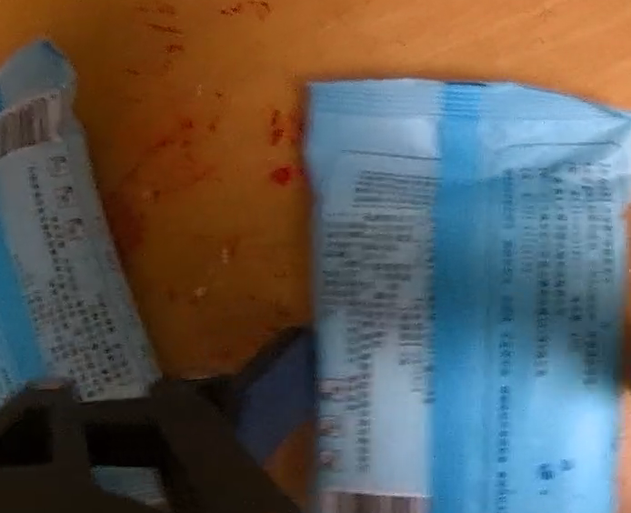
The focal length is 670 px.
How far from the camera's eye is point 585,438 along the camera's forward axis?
140 millimetres

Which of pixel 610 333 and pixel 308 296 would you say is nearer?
pixel 610 333

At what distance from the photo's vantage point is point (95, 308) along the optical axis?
6.44 inches

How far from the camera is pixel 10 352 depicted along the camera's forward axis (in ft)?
0.54

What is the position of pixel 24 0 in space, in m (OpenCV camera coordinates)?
(-0.099, -0.077, 0.194)

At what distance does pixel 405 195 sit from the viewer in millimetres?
153

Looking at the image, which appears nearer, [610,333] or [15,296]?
[610,333]

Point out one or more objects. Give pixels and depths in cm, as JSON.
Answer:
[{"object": "blue tissue packet", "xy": [472, 284], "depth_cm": 14.8}]

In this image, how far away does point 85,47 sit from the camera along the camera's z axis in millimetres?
188

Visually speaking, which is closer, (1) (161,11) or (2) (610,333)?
(2) (610,333)

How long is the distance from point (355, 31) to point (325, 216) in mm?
50

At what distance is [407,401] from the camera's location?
5.89 inches

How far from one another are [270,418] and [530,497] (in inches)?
2.62

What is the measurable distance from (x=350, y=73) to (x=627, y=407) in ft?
0.36

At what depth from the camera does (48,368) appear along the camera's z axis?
16.2 centimetres

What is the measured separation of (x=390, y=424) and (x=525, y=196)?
6.1cm

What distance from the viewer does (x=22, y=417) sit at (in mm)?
87

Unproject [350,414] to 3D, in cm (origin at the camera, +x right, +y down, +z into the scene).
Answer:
(0.7, 3.6, 15.3)
